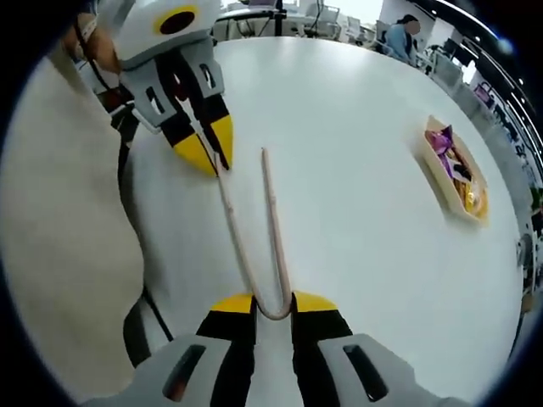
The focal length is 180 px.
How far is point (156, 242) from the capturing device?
0.444 ft

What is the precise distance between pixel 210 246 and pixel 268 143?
0.384 ft

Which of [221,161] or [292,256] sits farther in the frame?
[221,161]

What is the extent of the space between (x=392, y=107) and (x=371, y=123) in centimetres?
10.7

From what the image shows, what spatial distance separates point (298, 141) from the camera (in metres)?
0.183

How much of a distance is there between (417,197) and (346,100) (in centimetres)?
17.7

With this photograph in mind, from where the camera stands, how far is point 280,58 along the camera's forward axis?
0.957 feet

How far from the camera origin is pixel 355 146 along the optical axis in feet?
0.609

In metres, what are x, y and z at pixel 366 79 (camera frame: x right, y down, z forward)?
(0.199, -0.283, 0.277)

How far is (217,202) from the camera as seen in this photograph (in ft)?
0.501

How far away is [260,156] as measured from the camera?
173 mm

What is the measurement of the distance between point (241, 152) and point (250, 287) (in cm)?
12.8

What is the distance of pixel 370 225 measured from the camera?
0.487ft

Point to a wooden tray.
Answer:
(433, 167)

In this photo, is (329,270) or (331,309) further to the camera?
(329,270)

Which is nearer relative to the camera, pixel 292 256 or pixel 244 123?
pixel 292 256

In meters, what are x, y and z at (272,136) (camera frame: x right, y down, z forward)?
(-0.002, -0.078, 0.184)

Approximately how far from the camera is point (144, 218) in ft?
0.471
